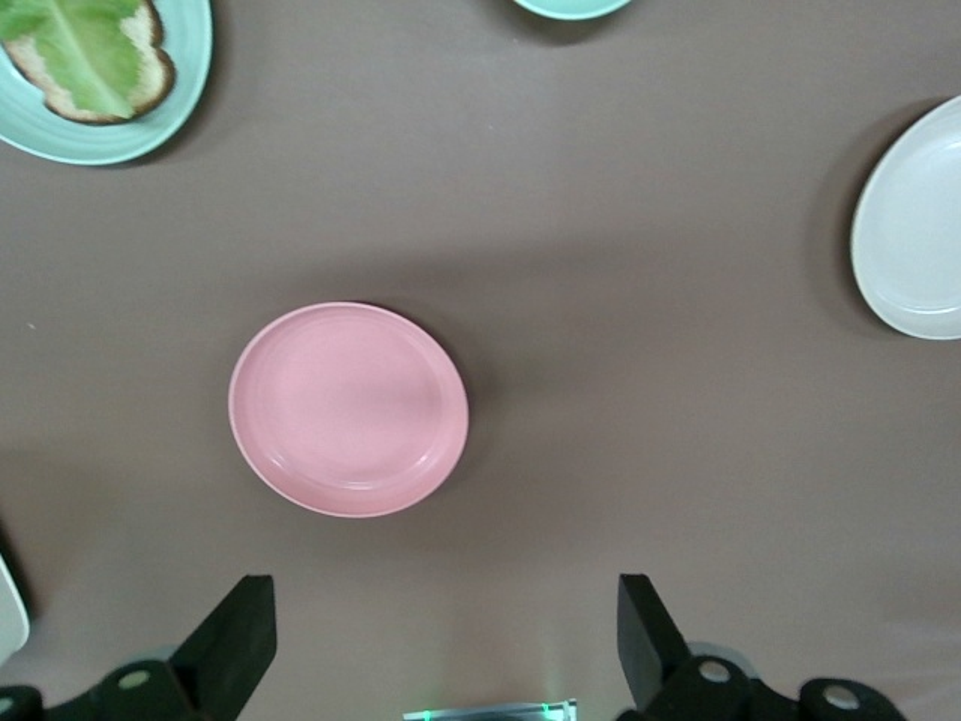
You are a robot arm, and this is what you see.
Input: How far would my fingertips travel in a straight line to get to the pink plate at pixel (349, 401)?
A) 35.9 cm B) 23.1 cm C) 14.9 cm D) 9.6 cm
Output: A) 35.9 cm
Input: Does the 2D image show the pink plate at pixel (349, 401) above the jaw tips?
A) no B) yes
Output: B) yes
